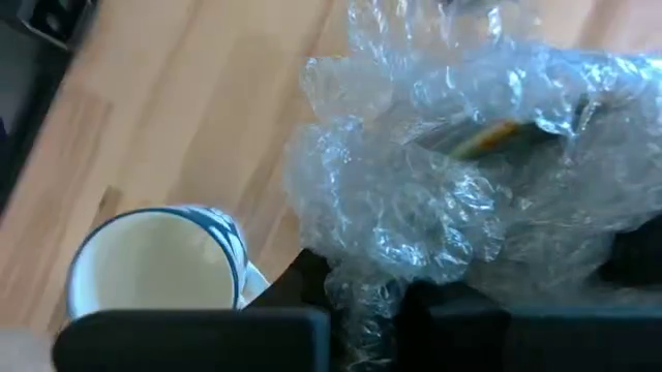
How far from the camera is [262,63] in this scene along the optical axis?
0.27m

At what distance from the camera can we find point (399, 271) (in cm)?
7.1

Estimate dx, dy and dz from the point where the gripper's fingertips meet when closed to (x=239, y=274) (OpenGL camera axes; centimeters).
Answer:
(-5.8, -2.7, -6.6)

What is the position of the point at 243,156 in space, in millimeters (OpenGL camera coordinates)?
(-69, 25, -267)

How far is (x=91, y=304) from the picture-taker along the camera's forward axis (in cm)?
15.9

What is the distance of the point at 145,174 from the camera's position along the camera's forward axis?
259mm

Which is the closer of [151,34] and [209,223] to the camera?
[209,223]

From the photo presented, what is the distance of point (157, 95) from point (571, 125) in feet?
0.87

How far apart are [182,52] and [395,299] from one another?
0.869ft

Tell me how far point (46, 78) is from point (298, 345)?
12.39 inches

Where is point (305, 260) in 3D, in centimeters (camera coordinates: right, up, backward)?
(-0.6, -1.7, -7.7)

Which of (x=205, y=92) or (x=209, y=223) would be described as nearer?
(x=209, y=223)

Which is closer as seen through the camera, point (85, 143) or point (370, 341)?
point (370, 341)

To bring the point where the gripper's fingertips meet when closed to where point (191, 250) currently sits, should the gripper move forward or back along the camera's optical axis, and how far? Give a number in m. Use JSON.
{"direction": "forward", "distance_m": 0.054}

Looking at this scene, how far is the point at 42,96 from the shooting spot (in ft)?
0.81

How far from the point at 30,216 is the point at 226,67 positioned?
7.31 inches

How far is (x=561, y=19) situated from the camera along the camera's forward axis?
29.3 centimetres

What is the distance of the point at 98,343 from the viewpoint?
34 mm

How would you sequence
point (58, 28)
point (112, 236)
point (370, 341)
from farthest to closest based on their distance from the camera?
point (58, 28) > point (112, 236) > point (370, 341)

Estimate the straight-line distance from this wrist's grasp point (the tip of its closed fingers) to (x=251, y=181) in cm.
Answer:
17.7

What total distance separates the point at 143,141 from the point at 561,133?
0.27 meters

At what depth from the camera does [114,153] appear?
256mm

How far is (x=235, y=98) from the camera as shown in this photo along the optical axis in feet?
0.87

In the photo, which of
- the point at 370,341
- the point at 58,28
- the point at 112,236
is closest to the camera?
the point at 370,341

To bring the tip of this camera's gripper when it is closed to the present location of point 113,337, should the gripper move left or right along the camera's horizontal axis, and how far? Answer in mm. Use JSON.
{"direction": "left", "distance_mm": 33}

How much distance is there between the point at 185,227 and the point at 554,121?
0.15 m

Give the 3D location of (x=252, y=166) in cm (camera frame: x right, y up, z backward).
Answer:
(-6.2, 1.6, -26.8)
